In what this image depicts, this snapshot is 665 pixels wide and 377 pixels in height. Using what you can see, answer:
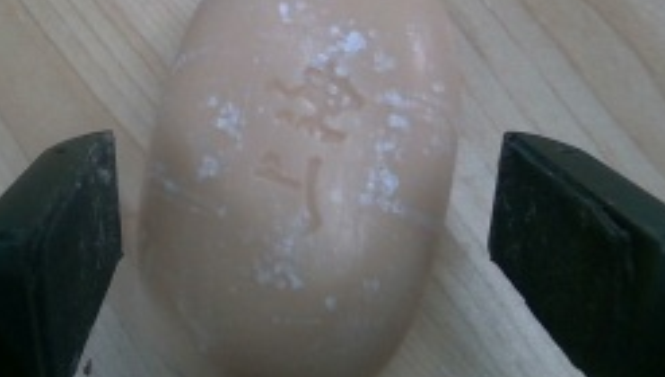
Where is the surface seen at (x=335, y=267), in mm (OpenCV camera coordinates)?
(0, 13, 102)

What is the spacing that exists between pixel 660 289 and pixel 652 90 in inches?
3.24

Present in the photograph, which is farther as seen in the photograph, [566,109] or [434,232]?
[566,109]

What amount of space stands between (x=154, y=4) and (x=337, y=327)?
0.084 m

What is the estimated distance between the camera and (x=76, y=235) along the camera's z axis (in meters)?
0.076

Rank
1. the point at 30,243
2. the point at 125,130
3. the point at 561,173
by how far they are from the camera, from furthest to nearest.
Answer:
the point at 125,130 > the point at 561,173 > the point at 30,243

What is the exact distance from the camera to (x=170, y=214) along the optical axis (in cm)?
8.6

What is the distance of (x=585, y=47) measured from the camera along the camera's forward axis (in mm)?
138

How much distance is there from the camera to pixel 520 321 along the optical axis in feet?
0.428

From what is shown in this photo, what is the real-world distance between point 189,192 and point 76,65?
2.54 inches

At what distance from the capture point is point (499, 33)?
137 mm

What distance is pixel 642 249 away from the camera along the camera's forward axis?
0.073 meters

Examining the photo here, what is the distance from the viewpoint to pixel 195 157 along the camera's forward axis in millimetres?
86

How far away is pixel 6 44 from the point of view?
0.127 metres

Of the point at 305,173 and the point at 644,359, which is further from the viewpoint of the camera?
the point at 305,173

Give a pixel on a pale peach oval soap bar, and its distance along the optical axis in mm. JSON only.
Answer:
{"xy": [302, 181], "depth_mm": 102}

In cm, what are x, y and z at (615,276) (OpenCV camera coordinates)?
(3.4, 1.0, 7.6)

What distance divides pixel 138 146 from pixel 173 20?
31 mm
